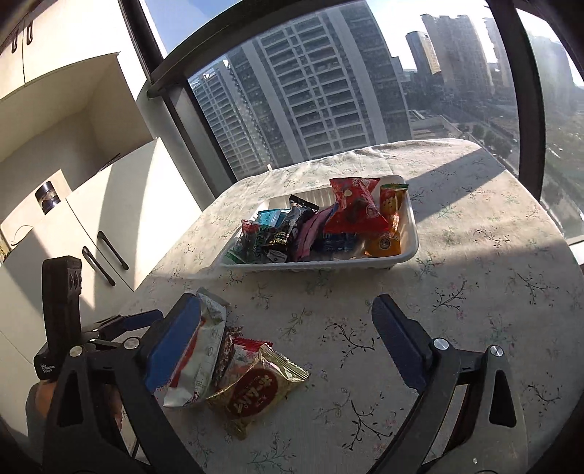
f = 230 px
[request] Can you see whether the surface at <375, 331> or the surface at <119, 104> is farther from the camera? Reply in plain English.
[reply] I'd go with the surface at <119, 104>.
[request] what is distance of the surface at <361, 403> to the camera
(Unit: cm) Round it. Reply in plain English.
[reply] I'd say 14cm.
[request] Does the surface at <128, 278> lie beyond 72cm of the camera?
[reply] No.
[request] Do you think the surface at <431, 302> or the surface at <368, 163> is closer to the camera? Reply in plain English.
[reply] The surface at <431, 302>, I think.
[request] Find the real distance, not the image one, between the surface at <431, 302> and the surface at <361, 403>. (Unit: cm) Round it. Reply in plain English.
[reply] That's roughly 12cm.
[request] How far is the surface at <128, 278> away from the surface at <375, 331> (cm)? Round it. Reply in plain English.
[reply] 62cm
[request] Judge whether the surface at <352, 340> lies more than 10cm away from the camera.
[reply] Yes.
